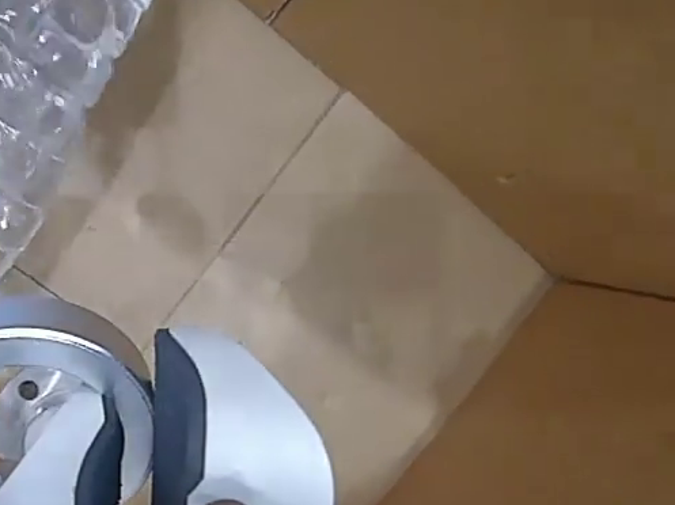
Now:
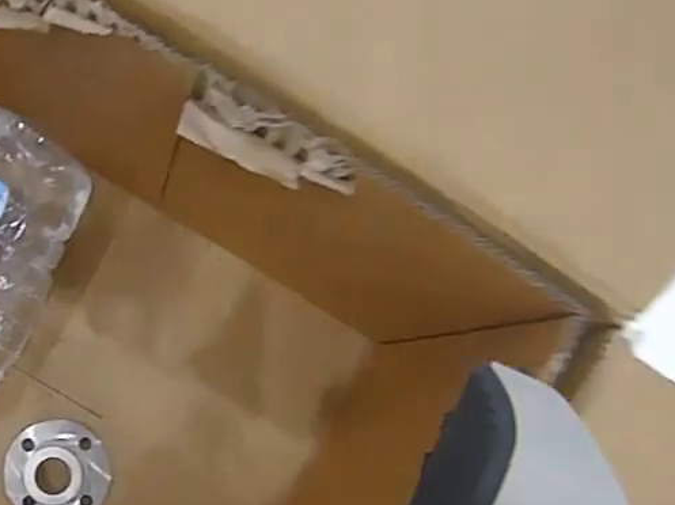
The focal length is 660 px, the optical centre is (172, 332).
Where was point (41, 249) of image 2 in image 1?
[73, 70]
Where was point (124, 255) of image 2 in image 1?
[199, 96]
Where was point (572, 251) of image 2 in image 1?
out of view
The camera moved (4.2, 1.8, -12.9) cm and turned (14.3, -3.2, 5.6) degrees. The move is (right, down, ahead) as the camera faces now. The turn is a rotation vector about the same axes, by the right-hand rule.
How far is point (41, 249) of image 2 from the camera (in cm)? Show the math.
In image 1: (73, 70)
Lens distortion: small
Corrected for the turn = (73, 70) rotated by (-14.3, 3.2, -5.6) degrees = (100, 256)
Disparity in x = 100 - 41 = 59 px
Pixels from centre = 100 - 172 = -72 px
Depth = (focal length * move right - pixels from centre * move ahead) / disparity = (660 * 4.2 - (-72) * (-12.9)) / 59 = (2772 - 928.8) / 59 = 1843.2 / 59 = 31.2 cm
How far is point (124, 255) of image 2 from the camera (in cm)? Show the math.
In image 1: (199, 96)
Lens distortion: small
Corrected for the turn = (199, 96) rotated by (-14.3, 3.2, -5.6) degrees = (219, 266)
Disparity in x = 219 - 124 = 95 px
Pixels from centre = 219 - 172 = 47 px
Depth = (focal length * move right - pixels from centre * move ahead) / disparity = (660 * 4.2 - 47 * (-12.9)) / 95 = (2772 - (-606.3)) / 95 = 3378.3 / 95 = 35.6 cm
